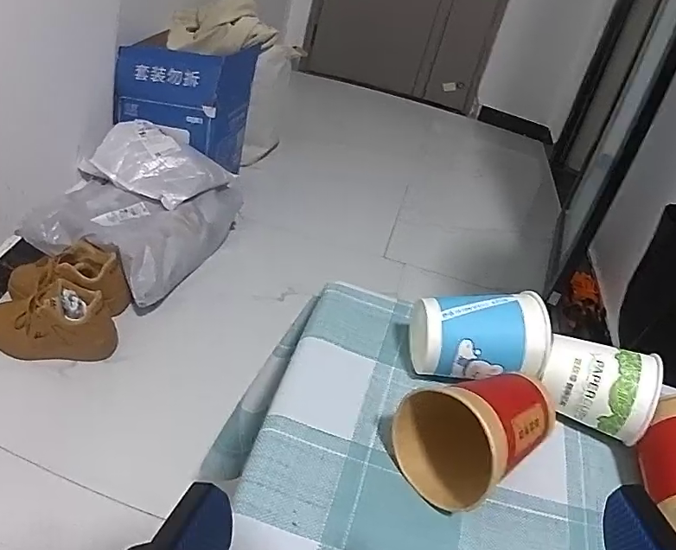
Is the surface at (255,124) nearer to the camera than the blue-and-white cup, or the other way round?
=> The blue-and-white cup.
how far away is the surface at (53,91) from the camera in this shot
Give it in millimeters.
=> 984 mm.
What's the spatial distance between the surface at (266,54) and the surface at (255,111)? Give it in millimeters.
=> 177 mm.
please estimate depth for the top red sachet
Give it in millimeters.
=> No top red sachet in this image.
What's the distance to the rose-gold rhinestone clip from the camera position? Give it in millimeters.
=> Not in frame.
